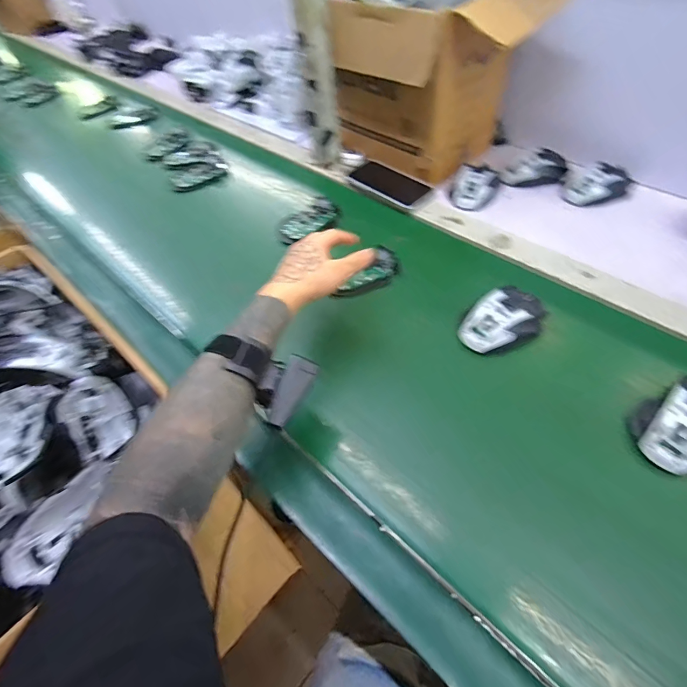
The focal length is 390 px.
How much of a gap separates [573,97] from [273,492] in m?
0.847

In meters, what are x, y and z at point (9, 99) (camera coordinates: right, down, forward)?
(-0.934, -0.683, 1.058)

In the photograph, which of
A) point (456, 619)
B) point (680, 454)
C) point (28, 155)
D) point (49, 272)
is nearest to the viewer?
point (456, 619)

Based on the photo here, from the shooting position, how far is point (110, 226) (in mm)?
697

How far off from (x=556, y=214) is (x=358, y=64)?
0.401m

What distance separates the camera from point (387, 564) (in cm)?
37.0

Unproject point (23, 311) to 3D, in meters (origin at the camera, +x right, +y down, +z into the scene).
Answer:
(-0.415, -0.044, 0.509)

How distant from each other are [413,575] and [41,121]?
1320 millimetres

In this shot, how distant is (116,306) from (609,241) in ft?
2.436

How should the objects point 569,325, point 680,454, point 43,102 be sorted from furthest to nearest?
point 43,102, point 569,325, point 680,454

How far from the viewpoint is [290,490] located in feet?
1.319

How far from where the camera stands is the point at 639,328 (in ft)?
1.607

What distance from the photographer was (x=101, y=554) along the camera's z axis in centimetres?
21.6

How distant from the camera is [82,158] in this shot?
87.7 cm

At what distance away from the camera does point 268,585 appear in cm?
42.9

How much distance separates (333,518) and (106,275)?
52.5cm

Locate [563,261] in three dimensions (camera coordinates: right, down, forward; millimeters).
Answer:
(317, -120, 551)

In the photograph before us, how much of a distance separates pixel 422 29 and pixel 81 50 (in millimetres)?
1420

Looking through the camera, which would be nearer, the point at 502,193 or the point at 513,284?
the point at 513,284

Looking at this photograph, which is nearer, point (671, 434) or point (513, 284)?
point (671, 434)

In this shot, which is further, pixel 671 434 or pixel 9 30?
pixel 9 30

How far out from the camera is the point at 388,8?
50.5 cm

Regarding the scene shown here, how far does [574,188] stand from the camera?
25.03 inches
